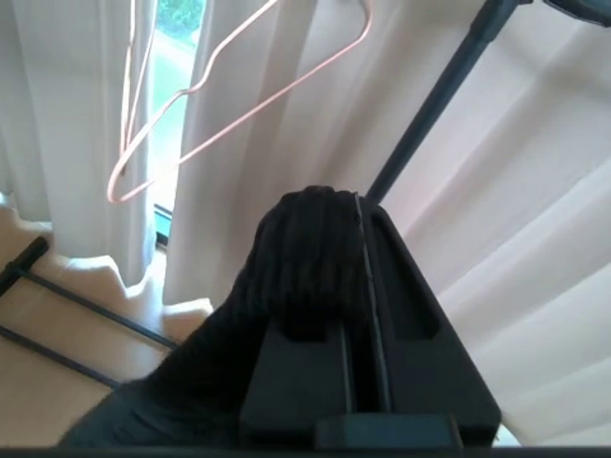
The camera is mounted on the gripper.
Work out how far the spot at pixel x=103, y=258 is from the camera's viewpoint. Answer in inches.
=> approx. 49.0 inches
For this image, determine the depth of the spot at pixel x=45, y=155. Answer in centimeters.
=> approx. 92.8 centimeters
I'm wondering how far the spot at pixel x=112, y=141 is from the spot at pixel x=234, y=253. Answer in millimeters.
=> approx. 392 millimeters
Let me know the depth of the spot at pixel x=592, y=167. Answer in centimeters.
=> approx. 58.7 centimeters
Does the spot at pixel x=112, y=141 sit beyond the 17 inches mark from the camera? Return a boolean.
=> true
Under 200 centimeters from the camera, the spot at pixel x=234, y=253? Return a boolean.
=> true
